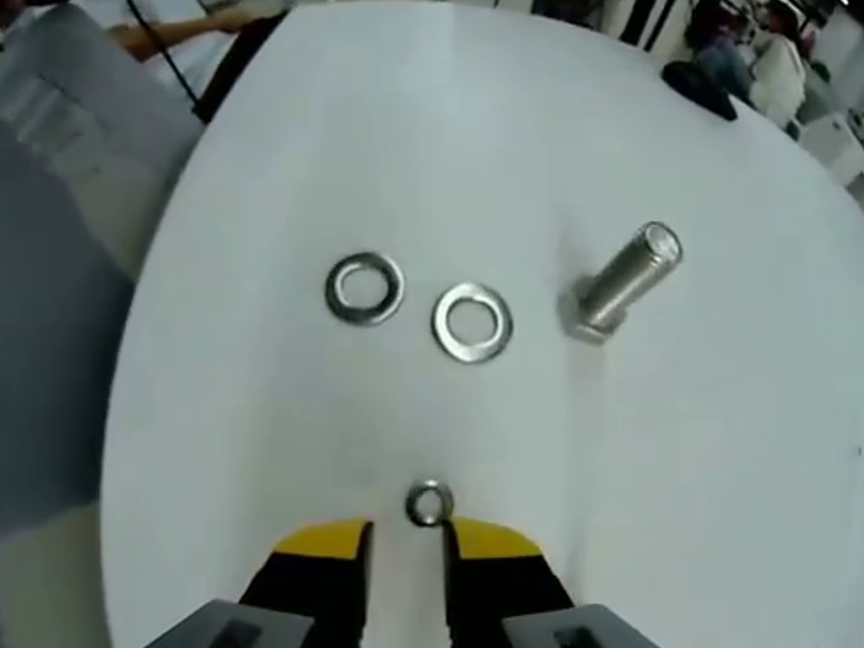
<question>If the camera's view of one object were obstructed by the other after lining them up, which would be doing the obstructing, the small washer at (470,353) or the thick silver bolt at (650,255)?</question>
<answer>the thick silver bolt</answer>
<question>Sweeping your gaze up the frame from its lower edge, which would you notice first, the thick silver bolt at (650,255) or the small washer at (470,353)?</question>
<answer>the small washer</answer>
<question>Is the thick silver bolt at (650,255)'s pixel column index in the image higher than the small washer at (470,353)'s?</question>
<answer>yes</answer>
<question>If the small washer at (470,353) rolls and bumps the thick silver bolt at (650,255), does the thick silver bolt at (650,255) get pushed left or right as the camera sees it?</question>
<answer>right</answer>
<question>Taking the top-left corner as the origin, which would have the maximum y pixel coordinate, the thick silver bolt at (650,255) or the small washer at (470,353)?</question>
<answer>the small washer</answer>
